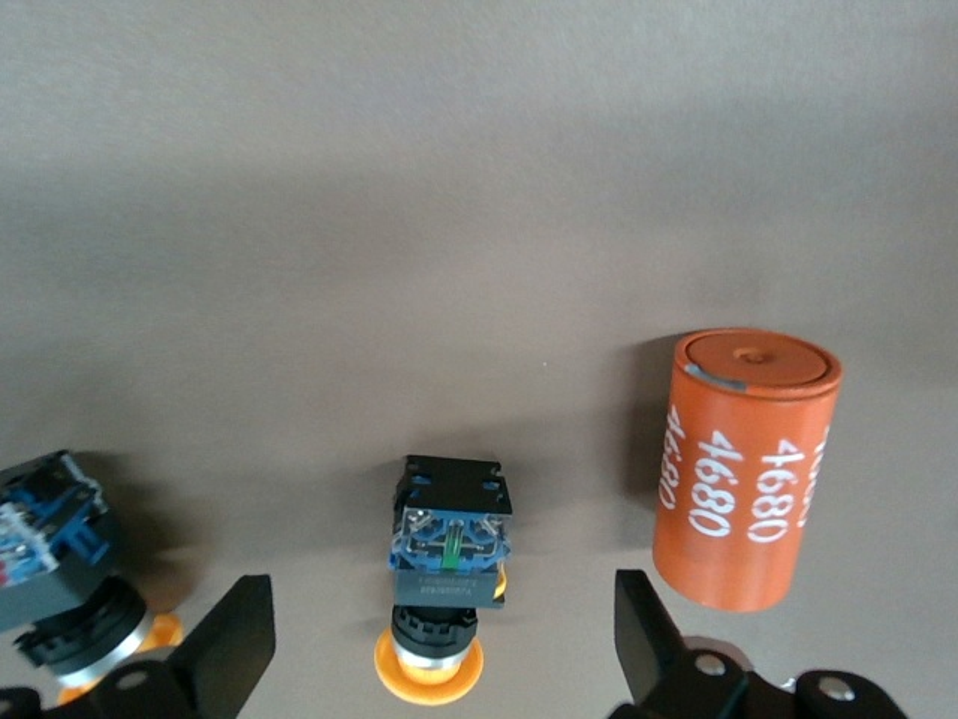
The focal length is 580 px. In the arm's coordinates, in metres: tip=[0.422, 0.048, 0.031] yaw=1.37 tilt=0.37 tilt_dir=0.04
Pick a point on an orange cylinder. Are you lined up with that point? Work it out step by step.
Orange cylinder: pixel (753, 397)
Where the gripper would land: (445, 551)
Offset right in the picture ≈ 0.083 m
Offset up in the picture ≈ 0.053 m
Picture right, in the arm's axes = (cos(yaw), sin(yaw)) = (cos(1.37), sin(1.37)) = (0.199, 0.980)
Picture up, in the arm's axes = (-sin(yaw), cos(yaw)) = (-0.980, 0.199)
Move = offset right × picture right + offset up × picture up = 0.083 × (0.199, 0.980) + 0.053 × (-0.980, 0.199) = (-0.035, 0.092) m
New position = tip + move = (0.422, 0.048) + (-0.035, 0.092) = (0.387, 0.140) m
Length of the move = √((-0.035)² + 0.092²) = 0.098 m
Lined up (within 0.02 m)? 0.098 ≥ 0.02, so no
